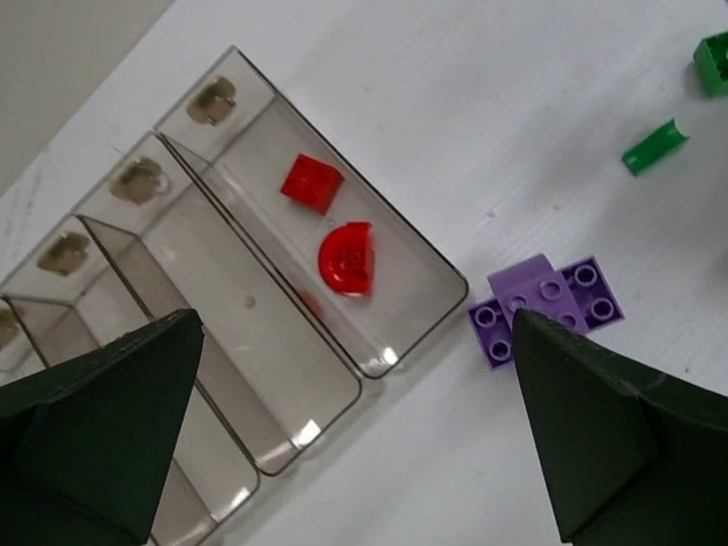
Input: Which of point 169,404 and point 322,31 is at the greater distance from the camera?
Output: Point 322,31
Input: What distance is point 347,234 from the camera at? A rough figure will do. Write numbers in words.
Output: Thirty-five centimetres
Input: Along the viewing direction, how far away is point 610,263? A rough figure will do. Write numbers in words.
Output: Thirty-two centimetres
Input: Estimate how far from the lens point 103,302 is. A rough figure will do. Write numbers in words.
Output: Forty-two centimetres
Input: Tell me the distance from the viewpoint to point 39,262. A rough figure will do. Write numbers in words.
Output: Thirty-eight centimetres
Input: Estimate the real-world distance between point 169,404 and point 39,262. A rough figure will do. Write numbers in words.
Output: Thirty-one centimetres
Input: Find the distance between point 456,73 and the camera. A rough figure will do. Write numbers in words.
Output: Thirty-seven centimetres
